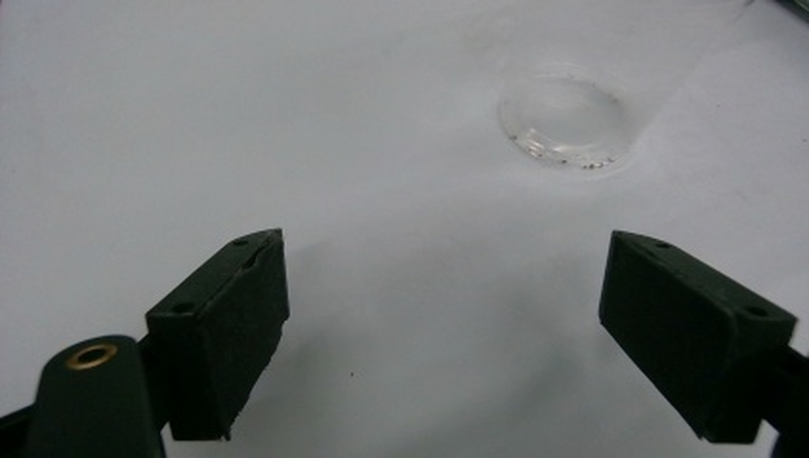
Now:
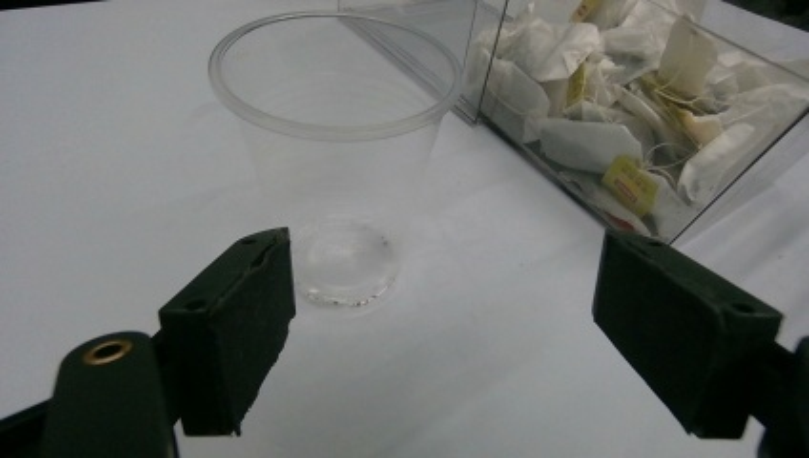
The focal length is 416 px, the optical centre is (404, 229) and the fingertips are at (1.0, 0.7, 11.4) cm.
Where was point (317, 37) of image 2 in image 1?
out of view
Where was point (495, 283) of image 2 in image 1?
[767, 159]
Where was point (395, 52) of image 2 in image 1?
out of view
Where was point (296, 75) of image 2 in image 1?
out of view
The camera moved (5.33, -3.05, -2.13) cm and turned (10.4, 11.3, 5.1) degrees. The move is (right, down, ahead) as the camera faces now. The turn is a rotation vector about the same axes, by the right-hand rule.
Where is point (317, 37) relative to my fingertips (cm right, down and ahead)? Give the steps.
Same point in image 1: out of view, so can't triangulate
Depth by eye: about 14.0 cm
Right of the camera = (x - centre x) * depth / focal length = (317 - 404) * 14.0 / 416 = -2.9 cm
Down from the camera = (y - centre y) * depth / focal length = (37 - 229) * 14.0 / 416 = -6.5 cm
Offset = (right, down, depth) - fingertips = (-2.9, -6.5, 14.0) - (1.0, 0.7, 11.4) = (-3.9, -7.2, 2.6) cm
Between the fingers? no
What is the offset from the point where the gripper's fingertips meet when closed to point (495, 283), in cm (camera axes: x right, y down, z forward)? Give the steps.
Same point in image 1: (767, 159)
Lens distortion: small
Without the rotation = (767, 159) rotated by (-10.4, -11.3, -5.1) degrees = (634, 215)
Shift in x = 634 - 495 = 139 px
Pixels from centre = 634 - 404 = 230 px
Depth = (focal length * move right - pixels from centre * move ahead) / shift = (416 * 5.33 - 230 * (-2.13)) / 139 = (2217.28 - (-489.9)) / 139 = 2707.18 / 139 = 19.5 cm
Right of the camera = (x - centre x) * depth / focal length = (495 - 404) * 19.5 / 416 = 4.3 cm
Down from the camera = (y - centre y) * depth / focal length = (283 - 229) * 19.5 / 416 = 2.5 cm
Offset = (right, down, depth) - fingertips = (4.3, 2.5, 19.5) - (1.0, 0.7, 11.4) = (3.3, 1.8, 8.1) cm
Between the fingers? no
